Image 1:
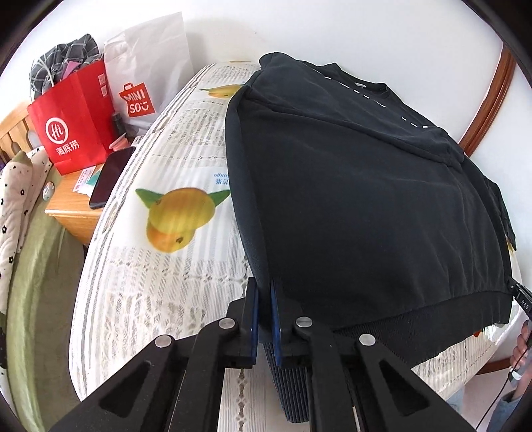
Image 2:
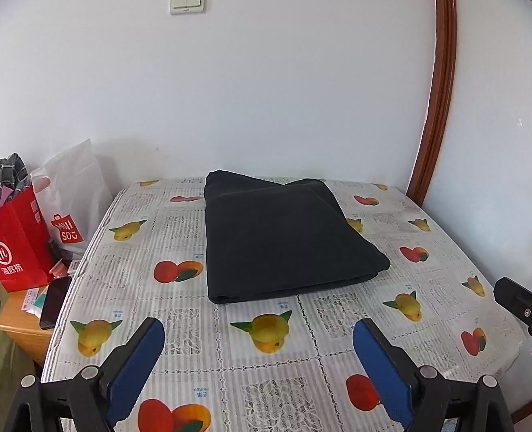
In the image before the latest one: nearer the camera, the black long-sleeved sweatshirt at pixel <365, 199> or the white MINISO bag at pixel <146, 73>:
The black long-sleeved sweatshirt
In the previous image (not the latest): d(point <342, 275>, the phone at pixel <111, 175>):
41 cm
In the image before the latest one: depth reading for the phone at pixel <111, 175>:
31 cm
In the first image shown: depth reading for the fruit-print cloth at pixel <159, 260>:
14 cm
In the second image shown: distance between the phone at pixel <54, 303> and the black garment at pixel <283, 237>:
53 cm
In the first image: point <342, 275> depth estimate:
14 cm
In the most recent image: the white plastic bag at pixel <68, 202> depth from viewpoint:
53 cm
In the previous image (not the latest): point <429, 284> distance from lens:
14 cm
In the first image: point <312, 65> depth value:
37 cm
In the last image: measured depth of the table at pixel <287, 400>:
21 cm
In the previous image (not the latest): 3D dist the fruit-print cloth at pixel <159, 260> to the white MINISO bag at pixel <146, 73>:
45 cm
